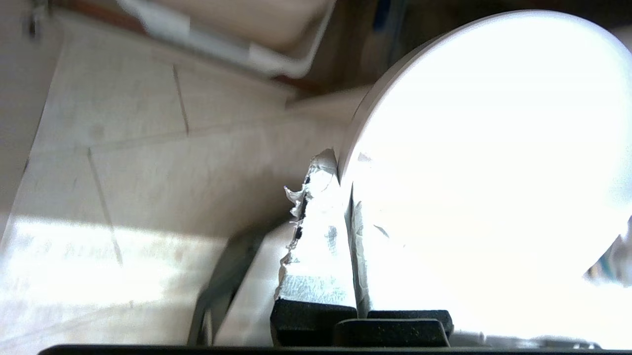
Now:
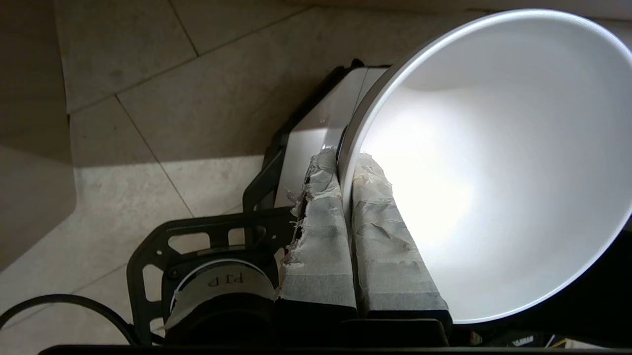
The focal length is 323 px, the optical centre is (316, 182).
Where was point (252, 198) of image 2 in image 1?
[205, 300]
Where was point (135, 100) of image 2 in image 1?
[107, 159]
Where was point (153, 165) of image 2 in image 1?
[103, 227]
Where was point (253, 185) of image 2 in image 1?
[212, 282]
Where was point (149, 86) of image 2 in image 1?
[129, 148]
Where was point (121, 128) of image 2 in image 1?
[82, 183]
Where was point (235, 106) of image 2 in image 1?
[210, 186]
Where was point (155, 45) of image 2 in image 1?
[148, 113]
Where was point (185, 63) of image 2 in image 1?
[173, 136]
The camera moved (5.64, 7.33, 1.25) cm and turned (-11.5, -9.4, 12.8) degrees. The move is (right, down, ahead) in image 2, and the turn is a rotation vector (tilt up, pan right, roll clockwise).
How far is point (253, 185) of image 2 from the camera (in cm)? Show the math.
Match in image 1: (212, 282)
Lens distortion: small
Without the rotation = (212, 282) rotated by (11.5, 9.4, -12.8) degrees = (287, 226)
Disparity in y = 226 - 185 = 41 px
Pixels from centre = 226 - 182 = 44 px
Depth = (focal length * move down - pixels from centre * move ahead) / disparity = (323 * 7.33 - 44 * 1.25) / 41 = (2367.59 - 55) / 41 = 2312.59 / 41 = 56.4 cm
